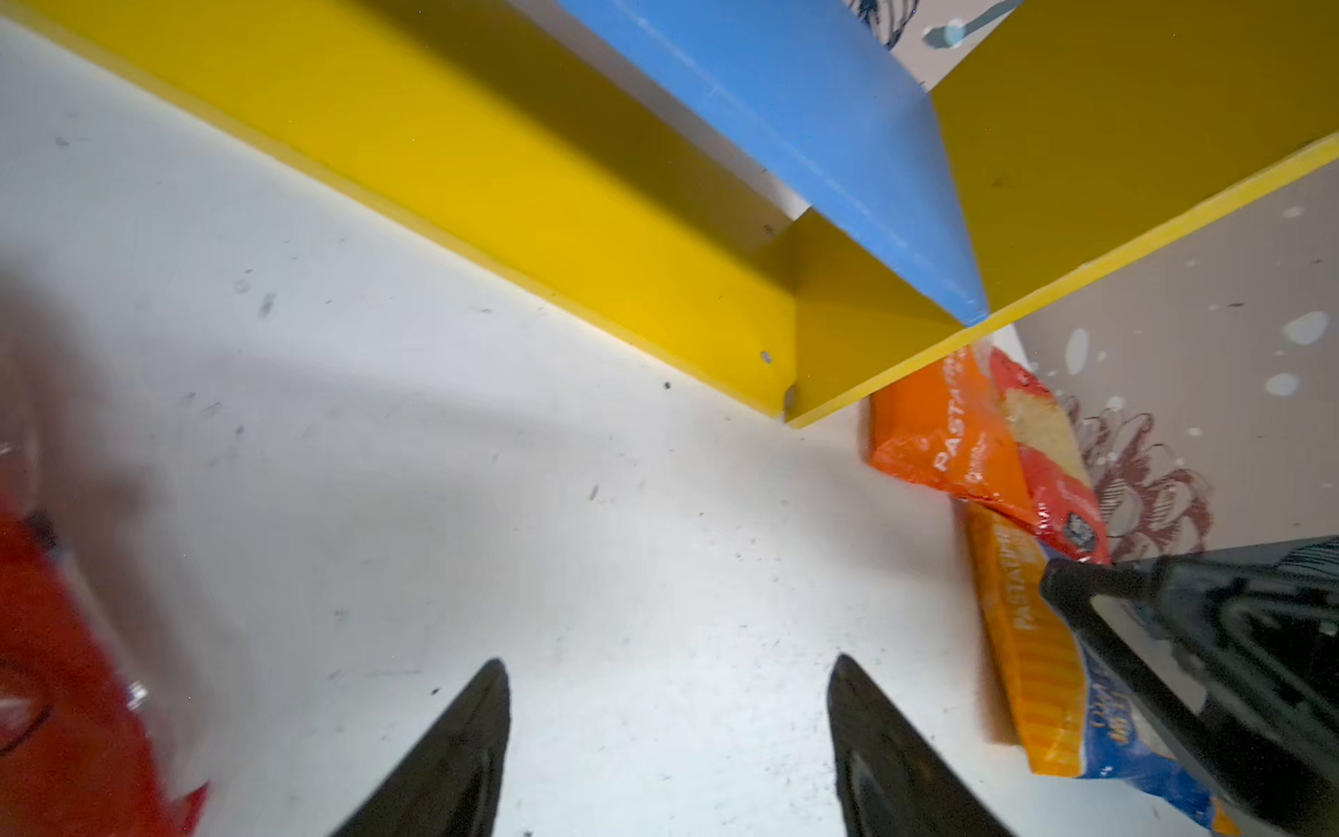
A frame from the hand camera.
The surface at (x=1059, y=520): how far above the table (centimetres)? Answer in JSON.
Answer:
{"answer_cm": 3.9}
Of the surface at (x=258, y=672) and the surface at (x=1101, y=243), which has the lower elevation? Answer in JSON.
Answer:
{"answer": "surface at (x=258, y=672)"}
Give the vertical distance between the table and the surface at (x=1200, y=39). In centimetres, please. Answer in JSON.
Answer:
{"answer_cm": 24.3}
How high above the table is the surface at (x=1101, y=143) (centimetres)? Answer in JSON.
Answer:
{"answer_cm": 20.4}
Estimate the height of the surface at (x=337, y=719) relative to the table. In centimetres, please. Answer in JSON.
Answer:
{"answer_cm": 0.0}
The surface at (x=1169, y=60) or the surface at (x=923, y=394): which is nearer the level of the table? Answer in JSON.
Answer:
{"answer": "surface at (x=923, y=394)"}
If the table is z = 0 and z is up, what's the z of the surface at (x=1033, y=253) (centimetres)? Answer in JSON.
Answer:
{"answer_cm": 16.7}
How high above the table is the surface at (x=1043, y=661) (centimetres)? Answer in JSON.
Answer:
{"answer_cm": 3.9}
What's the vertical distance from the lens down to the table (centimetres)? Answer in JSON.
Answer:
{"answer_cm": 21.9}
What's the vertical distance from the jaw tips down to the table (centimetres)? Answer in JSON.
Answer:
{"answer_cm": 12.8}
